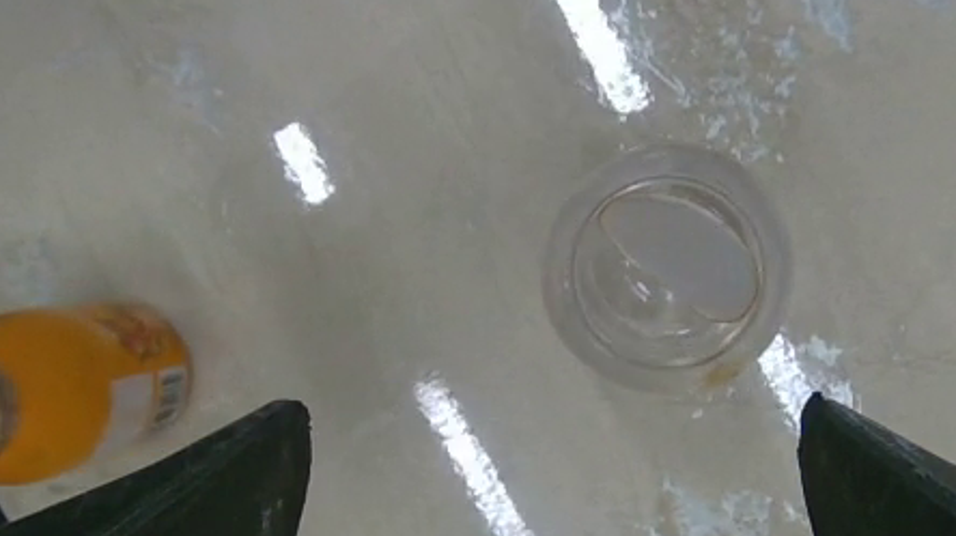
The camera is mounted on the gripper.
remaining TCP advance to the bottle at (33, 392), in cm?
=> 7.5 cm
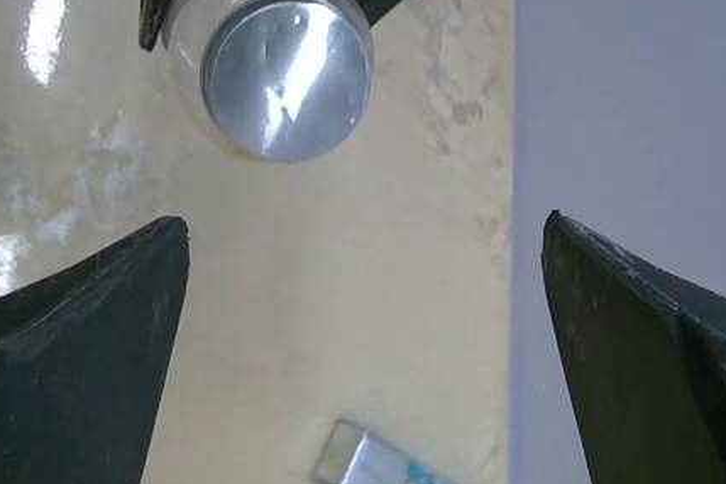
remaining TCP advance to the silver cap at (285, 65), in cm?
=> 7.1 cm
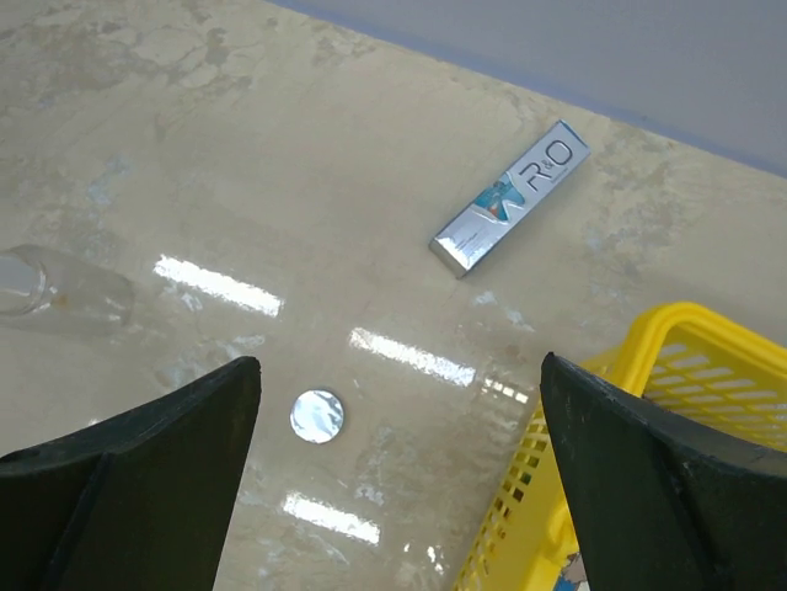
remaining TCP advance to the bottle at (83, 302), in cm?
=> 21.8 cm
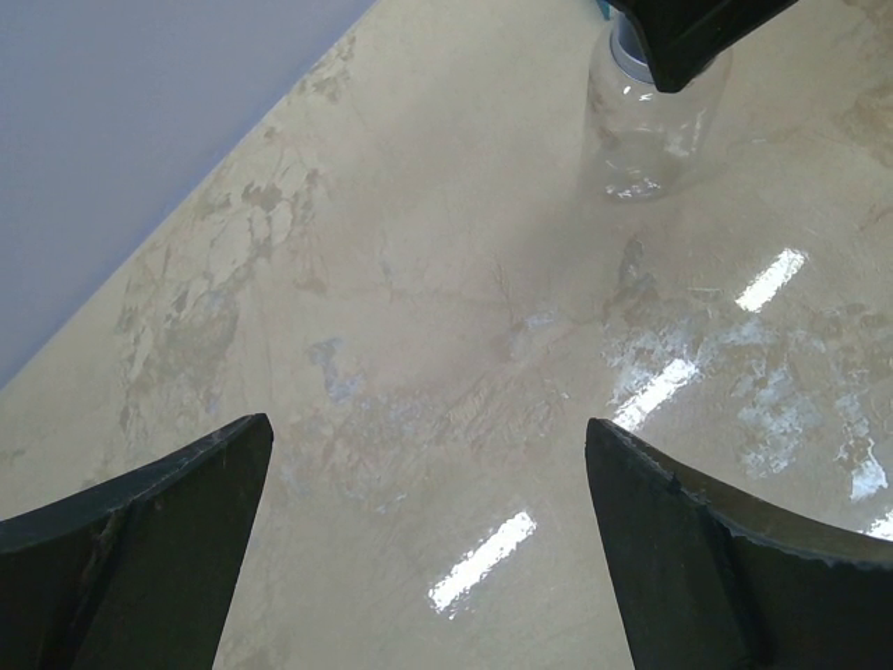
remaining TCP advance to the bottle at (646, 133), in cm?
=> 21.2 cm
